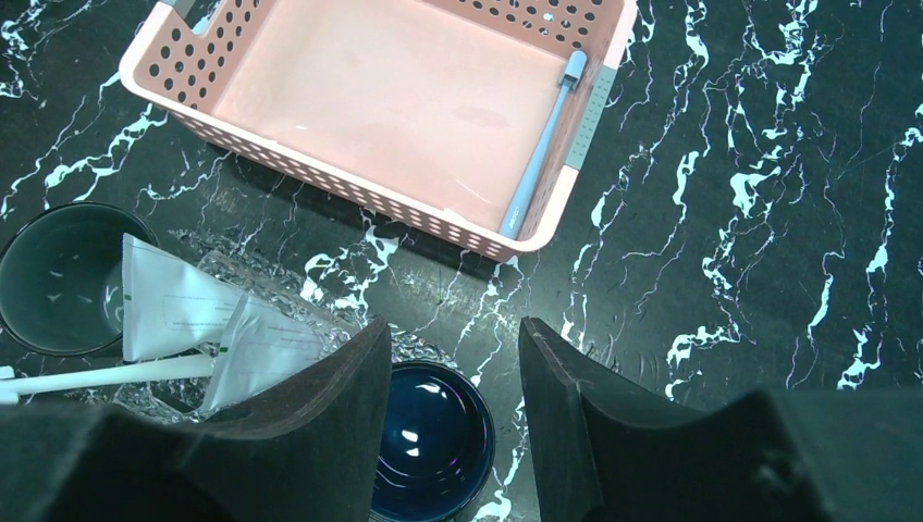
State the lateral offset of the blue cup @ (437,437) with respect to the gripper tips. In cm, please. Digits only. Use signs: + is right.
-1.0
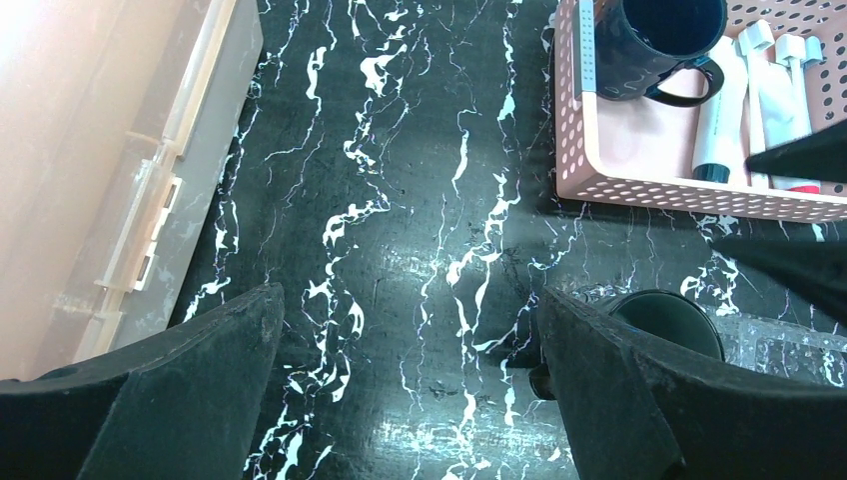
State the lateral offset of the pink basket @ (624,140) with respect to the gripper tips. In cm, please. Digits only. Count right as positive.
20.0
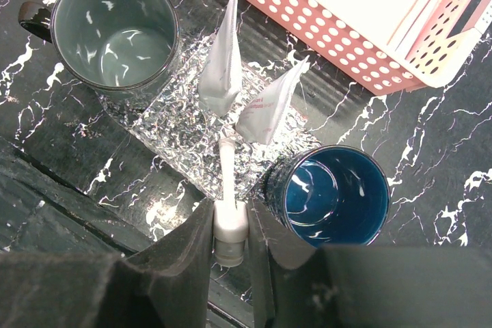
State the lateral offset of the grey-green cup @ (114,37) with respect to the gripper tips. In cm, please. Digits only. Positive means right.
-11.1
